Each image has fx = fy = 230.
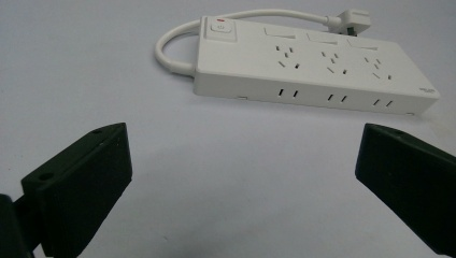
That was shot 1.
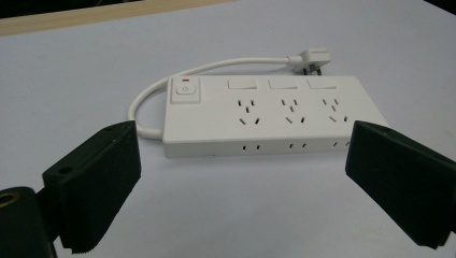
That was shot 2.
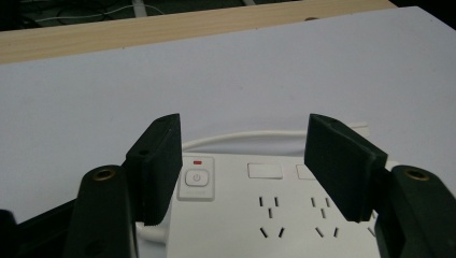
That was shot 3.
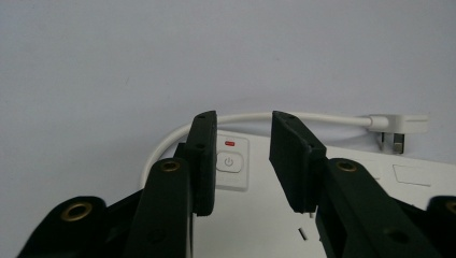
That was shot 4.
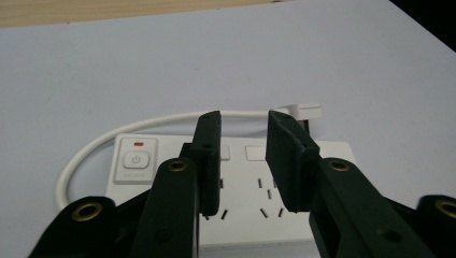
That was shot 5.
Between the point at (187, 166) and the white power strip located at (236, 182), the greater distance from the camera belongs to the white power strip located at (236, 182).
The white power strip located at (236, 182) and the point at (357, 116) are 18.8 centimeters apart.
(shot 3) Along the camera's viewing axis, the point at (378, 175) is 7.6 centimeters out.
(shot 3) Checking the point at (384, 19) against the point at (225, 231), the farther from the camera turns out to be the point at (384, 19).
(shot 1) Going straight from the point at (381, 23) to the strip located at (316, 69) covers 22.2 centimeters.
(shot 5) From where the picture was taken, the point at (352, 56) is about 34.9 centimeters away.
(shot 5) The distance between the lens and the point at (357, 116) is 28.2 centimeters.
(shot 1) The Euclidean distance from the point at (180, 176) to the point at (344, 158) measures 12.2 centimeters.
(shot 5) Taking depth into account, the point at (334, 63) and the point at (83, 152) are 32.5 centimeters apart.
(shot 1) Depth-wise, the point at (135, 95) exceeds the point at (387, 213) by 2.9 centimeters.
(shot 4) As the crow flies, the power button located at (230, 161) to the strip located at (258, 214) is 3.8 centimeters.
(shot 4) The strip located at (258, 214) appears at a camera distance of 14.9 centimeters.
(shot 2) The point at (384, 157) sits 8.1 centimeters from the camera.
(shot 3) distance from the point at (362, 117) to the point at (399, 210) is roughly 25.1 centimeters
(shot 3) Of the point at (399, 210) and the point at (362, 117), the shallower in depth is the point at (399, 210).
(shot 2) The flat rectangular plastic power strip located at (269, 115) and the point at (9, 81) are 28.5 centimeters apart.
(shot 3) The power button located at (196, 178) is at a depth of 18.9 centimeters.
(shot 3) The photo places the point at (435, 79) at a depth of 34.8 centimeters.
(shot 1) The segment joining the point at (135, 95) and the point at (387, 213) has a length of 19.9 centimeters.
